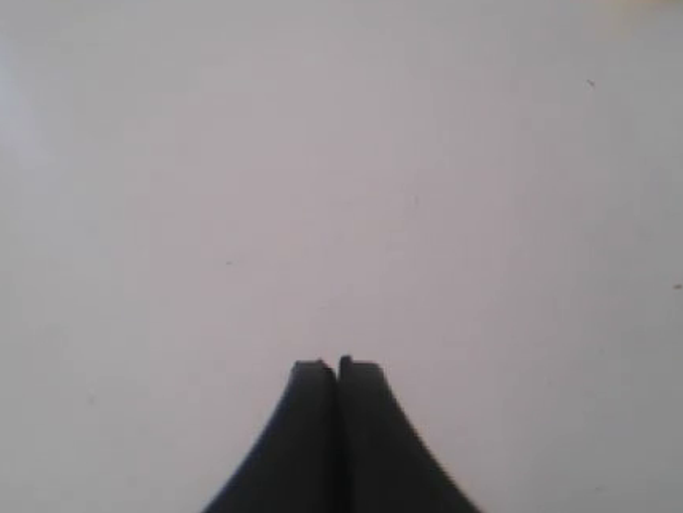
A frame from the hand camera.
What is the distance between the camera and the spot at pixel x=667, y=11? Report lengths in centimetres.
It's roughly 43.6 centimetres from the lens.
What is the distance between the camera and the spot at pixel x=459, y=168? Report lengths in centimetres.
It's roughly 36.1 centimetres from the lens.
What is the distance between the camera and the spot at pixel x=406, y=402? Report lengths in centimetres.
It's roughly 27.3 centimetres from the lens.
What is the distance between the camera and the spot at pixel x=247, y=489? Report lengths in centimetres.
It's roughly 8.3 centimetres from the lens.
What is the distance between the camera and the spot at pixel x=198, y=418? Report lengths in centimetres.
It's roughly 27.9 centimetres from the lens.
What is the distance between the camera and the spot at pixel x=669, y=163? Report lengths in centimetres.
It's roughly 34.6 centimetres from the lens.
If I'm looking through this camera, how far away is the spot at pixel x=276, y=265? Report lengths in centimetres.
I'd say 32.9 centimetres.
